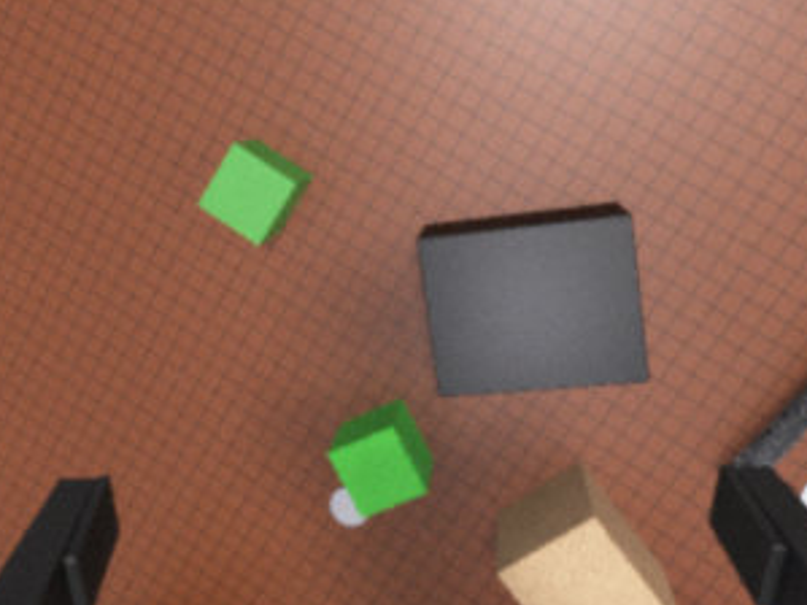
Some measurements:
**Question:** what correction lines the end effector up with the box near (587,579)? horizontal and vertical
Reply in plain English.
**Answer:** 10.1 centimeters to the right and 20.1 centimeters down in the gripper frame.

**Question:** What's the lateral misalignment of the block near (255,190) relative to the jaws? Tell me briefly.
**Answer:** Roughly 5.7 centimeters to the left.

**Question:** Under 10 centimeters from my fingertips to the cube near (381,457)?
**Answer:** No

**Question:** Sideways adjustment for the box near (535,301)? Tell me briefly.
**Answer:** 7.7 centimeters to the right.

